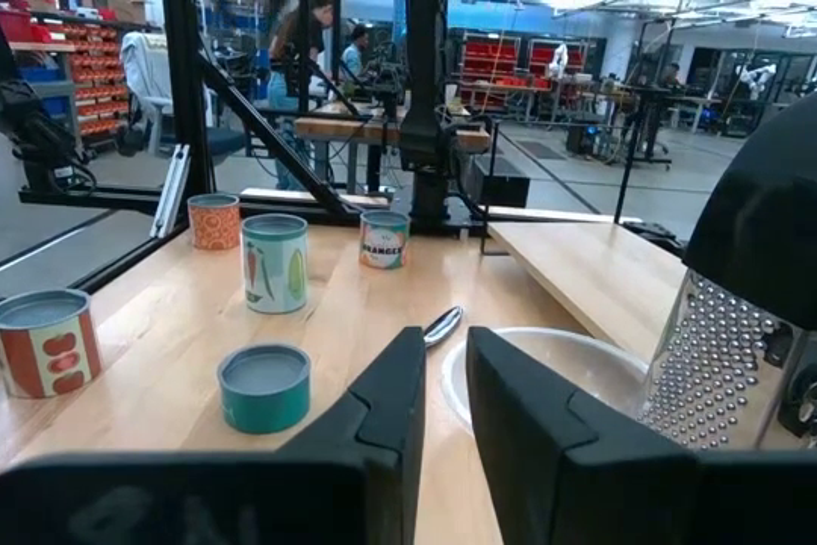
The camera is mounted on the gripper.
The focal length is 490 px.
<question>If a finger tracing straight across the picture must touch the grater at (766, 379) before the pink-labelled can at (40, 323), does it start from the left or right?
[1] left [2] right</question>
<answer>2</answer>
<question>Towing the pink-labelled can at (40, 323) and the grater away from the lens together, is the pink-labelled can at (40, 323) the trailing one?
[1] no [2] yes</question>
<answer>1</answer>
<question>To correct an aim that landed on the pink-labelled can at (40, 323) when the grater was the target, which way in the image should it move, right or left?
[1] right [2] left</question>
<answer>1</answer>
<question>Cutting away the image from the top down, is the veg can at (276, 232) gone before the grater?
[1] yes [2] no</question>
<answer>1</answer>
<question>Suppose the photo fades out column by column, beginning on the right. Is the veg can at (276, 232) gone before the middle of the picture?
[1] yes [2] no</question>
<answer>2</answer>
